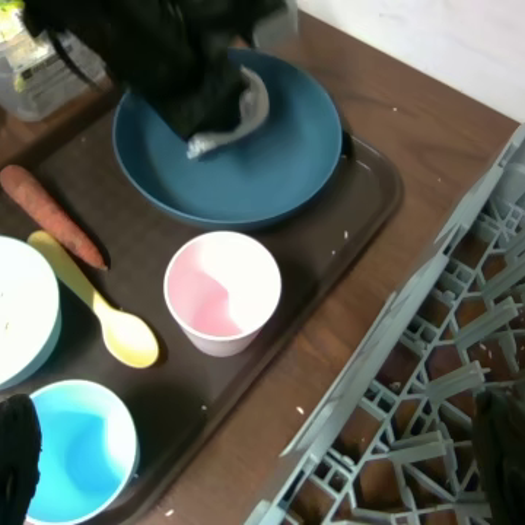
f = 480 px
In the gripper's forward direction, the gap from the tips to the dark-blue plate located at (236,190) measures 0.357 m.
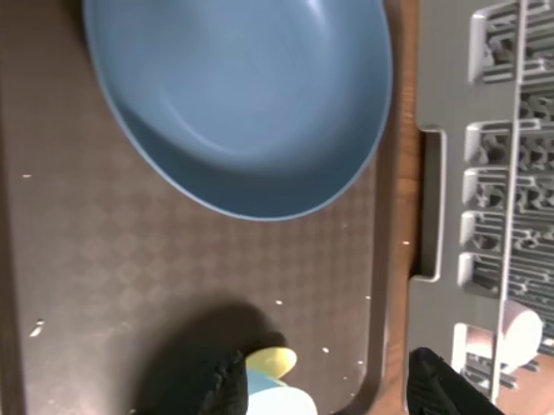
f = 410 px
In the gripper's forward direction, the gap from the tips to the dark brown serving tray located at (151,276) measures 0.147 m.
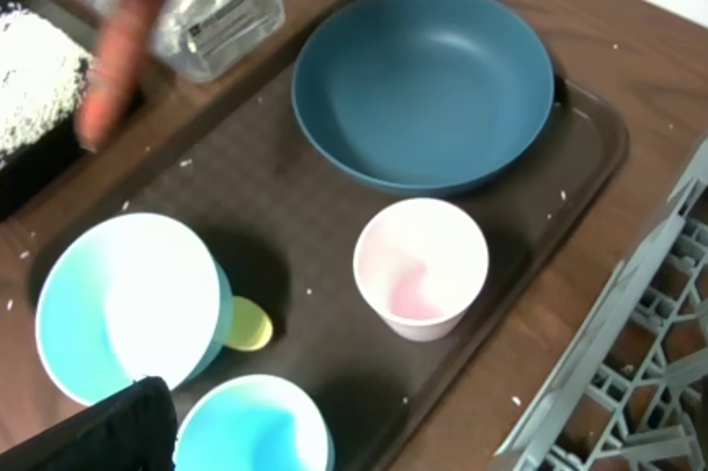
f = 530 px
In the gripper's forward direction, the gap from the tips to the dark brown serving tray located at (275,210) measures 0.308 m.
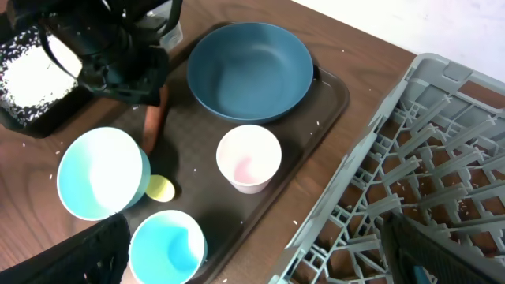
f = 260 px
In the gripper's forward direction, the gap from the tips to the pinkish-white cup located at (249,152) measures 0.244 m.
